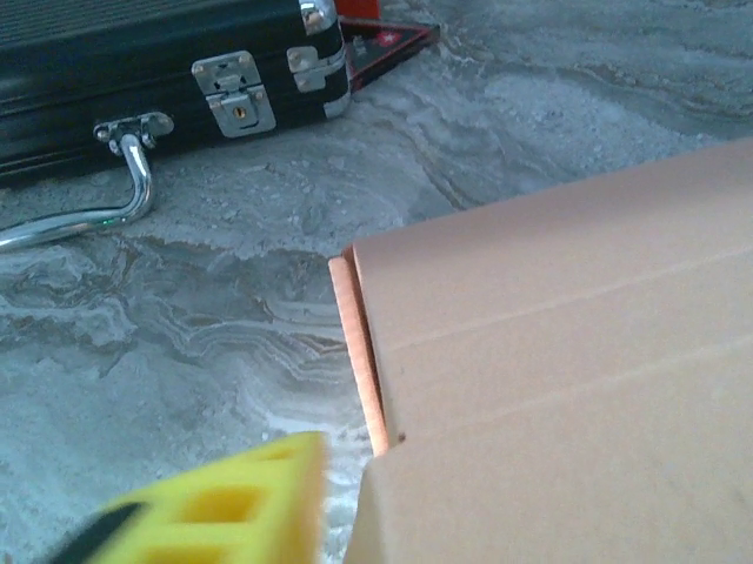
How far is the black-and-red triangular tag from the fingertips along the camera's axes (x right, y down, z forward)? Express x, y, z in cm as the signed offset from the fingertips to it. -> -0.4, -17.1, 17.0
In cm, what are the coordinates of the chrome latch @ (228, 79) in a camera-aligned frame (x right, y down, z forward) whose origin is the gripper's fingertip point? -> -6.9, -12.5, 10.9
